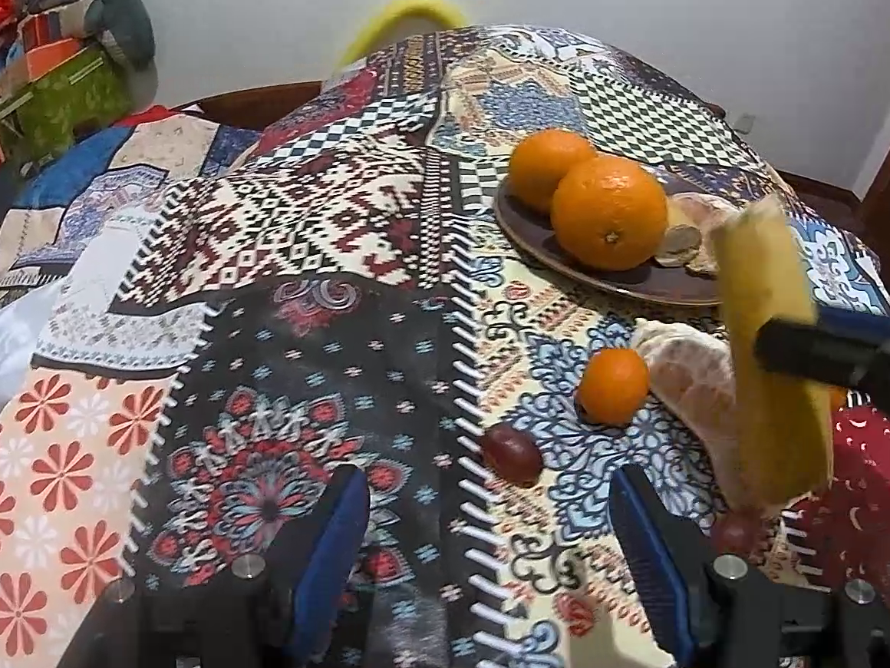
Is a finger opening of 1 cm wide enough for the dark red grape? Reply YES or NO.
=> NO.
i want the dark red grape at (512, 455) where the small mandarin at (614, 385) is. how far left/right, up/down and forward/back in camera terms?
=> Right: 4.4 cm; up: 2.6 cm; forward: 1.8 cm.
